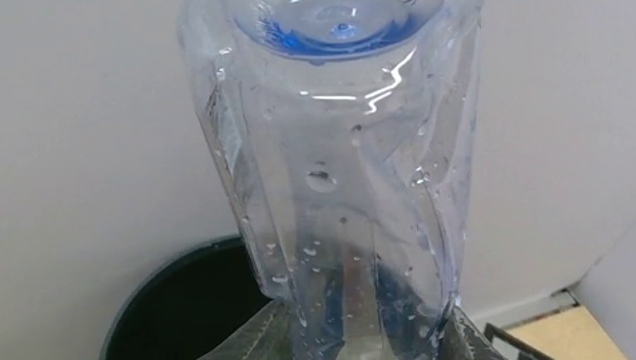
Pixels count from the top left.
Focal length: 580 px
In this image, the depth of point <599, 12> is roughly 416 millimetres.
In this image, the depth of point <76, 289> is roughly 397 millimetres.
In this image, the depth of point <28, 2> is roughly 262 millimetres.
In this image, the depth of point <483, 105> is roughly 436 millimetres.
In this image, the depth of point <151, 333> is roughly 354 millimetres.
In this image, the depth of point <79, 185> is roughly 339 millimetres.
